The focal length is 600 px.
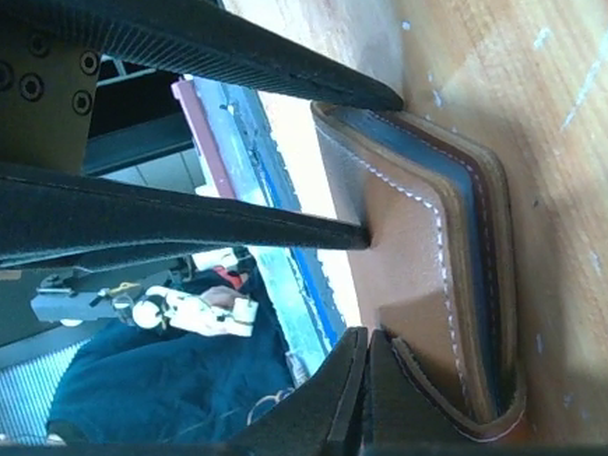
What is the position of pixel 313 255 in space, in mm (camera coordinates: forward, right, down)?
(340, 7, 15)

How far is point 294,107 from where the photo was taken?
248 mm

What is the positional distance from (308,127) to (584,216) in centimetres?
16.5

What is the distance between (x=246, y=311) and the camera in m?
0.963

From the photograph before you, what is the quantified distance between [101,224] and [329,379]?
0.047 metres

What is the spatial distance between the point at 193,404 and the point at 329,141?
42.64 inches

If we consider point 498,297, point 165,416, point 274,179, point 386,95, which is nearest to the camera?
point 498,297

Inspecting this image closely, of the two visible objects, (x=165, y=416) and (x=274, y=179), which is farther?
(x=165, y=416)

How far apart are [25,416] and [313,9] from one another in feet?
12.896

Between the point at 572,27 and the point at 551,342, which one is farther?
the point at 551,342

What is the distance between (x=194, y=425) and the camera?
44.33 inches

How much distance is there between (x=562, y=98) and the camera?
0.074 metres

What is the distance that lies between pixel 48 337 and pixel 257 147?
3.554m

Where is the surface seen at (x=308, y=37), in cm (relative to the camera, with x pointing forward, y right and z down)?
(18.8, 0.2, -5.8)

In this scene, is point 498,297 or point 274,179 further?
point 274,179

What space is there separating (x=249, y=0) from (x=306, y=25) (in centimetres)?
8.9

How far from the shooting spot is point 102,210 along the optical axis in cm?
10.8

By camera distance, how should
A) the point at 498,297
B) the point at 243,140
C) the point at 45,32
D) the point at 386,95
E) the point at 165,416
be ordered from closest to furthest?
the point at 498,297 < the point at 386,95 < the point at 45,32 < the point at 243,140 < the point at 165,416

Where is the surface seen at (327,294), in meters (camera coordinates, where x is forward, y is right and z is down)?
(0.335, 0.014, 0.037)

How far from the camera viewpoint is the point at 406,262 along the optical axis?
0.358ft

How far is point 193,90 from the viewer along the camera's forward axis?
1.892 feet

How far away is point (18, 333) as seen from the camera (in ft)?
11.853

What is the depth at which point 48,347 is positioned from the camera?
11.803ft
